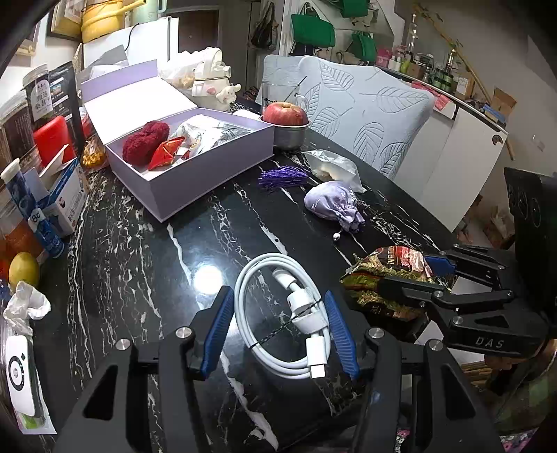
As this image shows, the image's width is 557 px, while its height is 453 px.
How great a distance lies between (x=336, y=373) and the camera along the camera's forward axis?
138 mm

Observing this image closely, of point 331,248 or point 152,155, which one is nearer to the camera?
point 331,248

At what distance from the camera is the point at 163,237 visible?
215 millimetres

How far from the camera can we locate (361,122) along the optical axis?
1.572ft

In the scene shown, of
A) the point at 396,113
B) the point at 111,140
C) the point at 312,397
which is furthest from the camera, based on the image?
the point at 396,113

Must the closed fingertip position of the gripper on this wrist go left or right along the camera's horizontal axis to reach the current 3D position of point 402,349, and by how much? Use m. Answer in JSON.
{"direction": "right", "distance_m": 0.052}

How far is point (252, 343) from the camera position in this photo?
0.350ft

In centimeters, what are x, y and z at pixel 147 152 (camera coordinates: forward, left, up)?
(28.5, 21.4, 13.7)

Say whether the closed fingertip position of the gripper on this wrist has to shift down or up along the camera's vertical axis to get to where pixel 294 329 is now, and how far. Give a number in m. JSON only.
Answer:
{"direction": "down", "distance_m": 0.041}

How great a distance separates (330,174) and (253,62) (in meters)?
3.083

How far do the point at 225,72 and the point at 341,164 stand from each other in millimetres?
377

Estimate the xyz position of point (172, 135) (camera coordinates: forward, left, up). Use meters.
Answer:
(0.345, 0.203, 0.194)

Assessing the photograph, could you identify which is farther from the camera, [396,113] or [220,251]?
[396,113]

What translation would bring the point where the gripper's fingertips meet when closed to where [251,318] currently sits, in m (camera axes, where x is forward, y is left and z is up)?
(0.036, 0.021, -0.033)

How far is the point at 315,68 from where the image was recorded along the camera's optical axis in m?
0.512

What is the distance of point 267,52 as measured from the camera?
1.692 meters

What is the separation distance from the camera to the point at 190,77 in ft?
1.460

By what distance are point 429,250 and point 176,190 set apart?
331 millimetres

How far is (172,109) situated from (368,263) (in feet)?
1.513

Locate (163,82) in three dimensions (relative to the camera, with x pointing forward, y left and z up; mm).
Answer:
(388, 296, 396)

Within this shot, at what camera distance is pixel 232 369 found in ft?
0.444

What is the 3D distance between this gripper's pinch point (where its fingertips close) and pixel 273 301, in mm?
53

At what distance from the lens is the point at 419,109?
1.133ft

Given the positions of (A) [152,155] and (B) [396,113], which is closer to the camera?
(A) [152,155]

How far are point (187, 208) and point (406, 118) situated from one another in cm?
50.4

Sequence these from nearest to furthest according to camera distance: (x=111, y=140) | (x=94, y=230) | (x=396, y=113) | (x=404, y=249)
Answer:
(x=404, y=249), (x=94, y=230), (x=111, y=140), (x=396, y=113)

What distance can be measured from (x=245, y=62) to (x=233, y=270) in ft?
11.090
